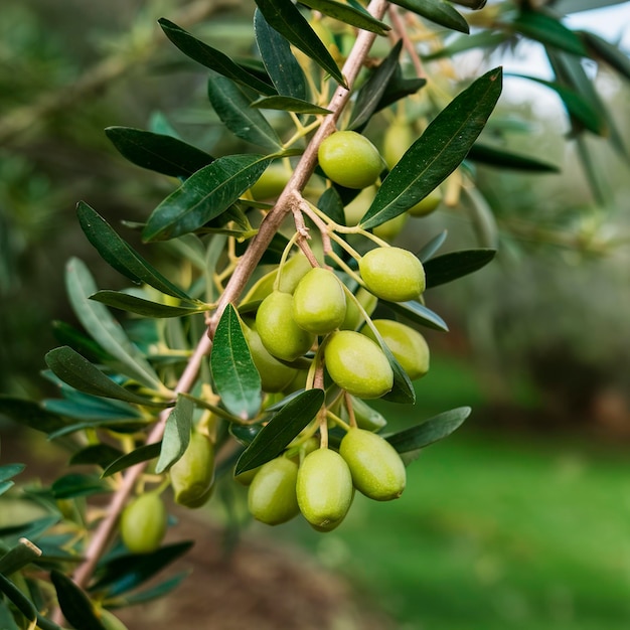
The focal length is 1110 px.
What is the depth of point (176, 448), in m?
0.31
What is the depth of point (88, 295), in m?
0.41
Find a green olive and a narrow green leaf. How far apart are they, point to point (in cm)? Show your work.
Green olive: at (324, 489), depth ≈ 31.8 cm
Narrow green leaf: at (436, 151), depth ≈ 33.2 cm
Difference in the image plane ≈ 10.4 cm
Depth difference = 33.2 − 31.8 = 1.4 cm
Total distance = √(difference in the image plane² + depth difference²) = √(10.4² + 1.4²) = 10.5 cm
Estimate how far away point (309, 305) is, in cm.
31.0
